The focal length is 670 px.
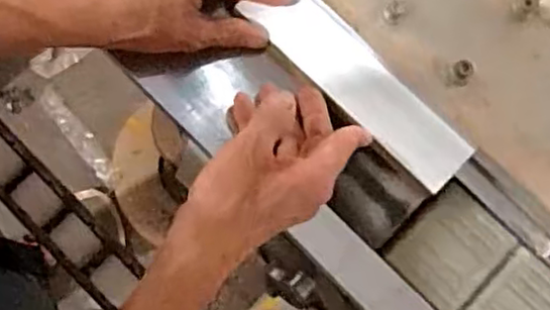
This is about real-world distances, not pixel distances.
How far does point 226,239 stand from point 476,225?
200mm

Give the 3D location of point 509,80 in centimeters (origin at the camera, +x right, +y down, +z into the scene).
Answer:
(16.5, -5.5, 52.9)

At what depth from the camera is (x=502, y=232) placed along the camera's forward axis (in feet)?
1.702

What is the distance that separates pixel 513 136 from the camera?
1.713 ft

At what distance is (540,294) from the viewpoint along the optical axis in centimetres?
51.7

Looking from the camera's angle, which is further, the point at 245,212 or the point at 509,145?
the point at 509,145

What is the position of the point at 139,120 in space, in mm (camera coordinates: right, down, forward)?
(-276, -70, 1347)

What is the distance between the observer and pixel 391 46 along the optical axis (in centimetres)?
50.8

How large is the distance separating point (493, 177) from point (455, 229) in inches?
1.85

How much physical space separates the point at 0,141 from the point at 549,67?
0.402 m

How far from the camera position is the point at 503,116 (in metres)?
0.525

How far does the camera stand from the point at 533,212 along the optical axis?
52.4 cm

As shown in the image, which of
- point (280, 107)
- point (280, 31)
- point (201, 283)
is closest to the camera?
point (201, 283)

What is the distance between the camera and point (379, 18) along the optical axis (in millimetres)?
506

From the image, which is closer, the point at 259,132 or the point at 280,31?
the point at 259,132

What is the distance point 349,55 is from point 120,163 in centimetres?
92.9

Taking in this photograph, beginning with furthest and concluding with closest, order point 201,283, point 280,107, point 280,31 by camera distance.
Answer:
point 280,31
point 280,107
point 201,283

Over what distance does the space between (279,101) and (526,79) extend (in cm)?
19.4

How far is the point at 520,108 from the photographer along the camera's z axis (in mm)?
527

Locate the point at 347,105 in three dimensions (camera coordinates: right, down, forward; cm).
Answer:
(4.9, -3.5, 49.4)

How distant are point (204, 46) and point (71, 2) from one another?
9.9 centimetres

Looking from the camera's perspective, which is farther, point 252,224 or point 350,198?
point 350,198

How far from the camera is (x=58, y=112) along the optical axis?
135.2cm
